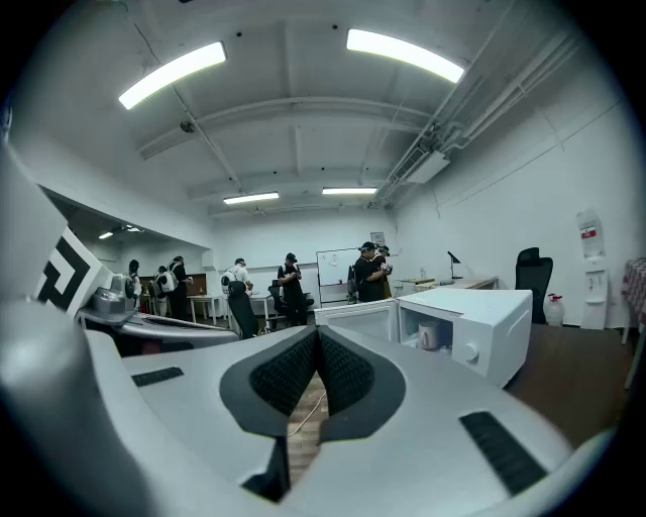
Input: So how far away from us is the spot at pixel x=255, y=252 in this picture? No need to be exact.
Output: 14 ft or so.
Input: what is distance between the cup at pixel x=427, y=336 and the spot at pixel x=292, y=125
No need to be exact.
Output: Close to 10 ft.
Input: camera distance: the spot at pixel x=414, y=318 less than the cup at pixel x=427, y=336?
Output: Nope.
Input: How far do you reckon the spot at pixel x=208, y=158 is from the spot at pixel x=255, y=252? No need to be exact.
Output: roughly 9 ft
